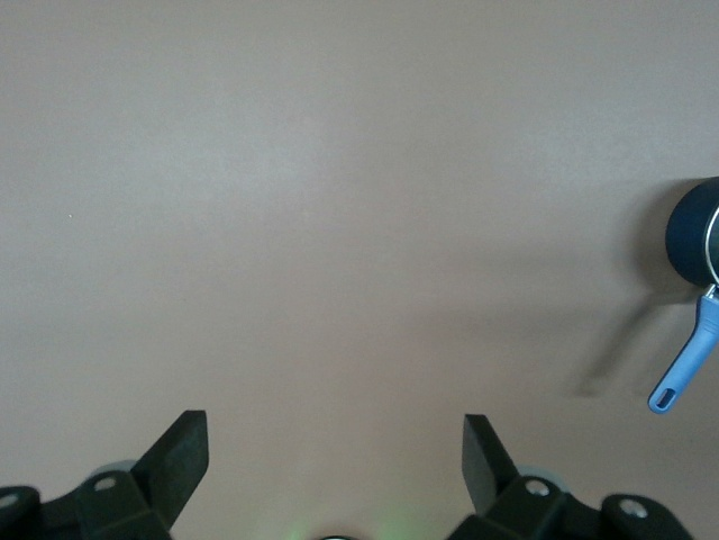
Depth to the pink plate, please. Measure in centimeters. not found
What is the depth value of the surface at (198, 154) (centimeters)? 61.5
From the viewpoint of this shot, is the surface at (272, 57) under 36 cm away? no
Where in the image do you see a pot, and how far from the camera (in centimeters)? (692, 236), 55.5 cm
